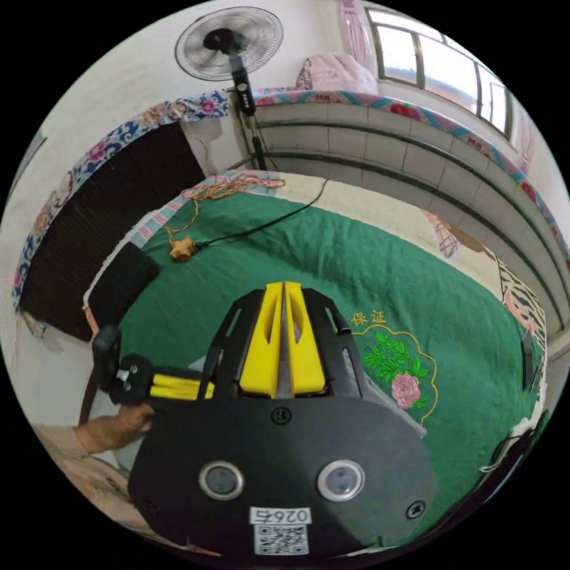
how far the point at (278, 434) from the point at (263, 264)
A) 34.4 centimetres
B) 49.1 centimetres
A
For the point at (229, 227) and the point at (389, 299), which is farther from the camera?
A) the point at (389, 299)
B) the point at (229, 227)
B
The point at (263, 264) — depth?
A) 36.5 centimetres
B) 18.7 centimetres
C) 71.2 centimetres
A
Which is closer to where the photo was taken from, the point at (214, 188) or the point at (164, 313)?
A) the point at (164, 313)
B) the point at (214, 188)
A
Find the real distance, not the image one, between the point at (389, 271) and the point at (164, 313).
A) 50.7 centimetres
B) 29.1 centimetres
C) 88.0 centimetres
A
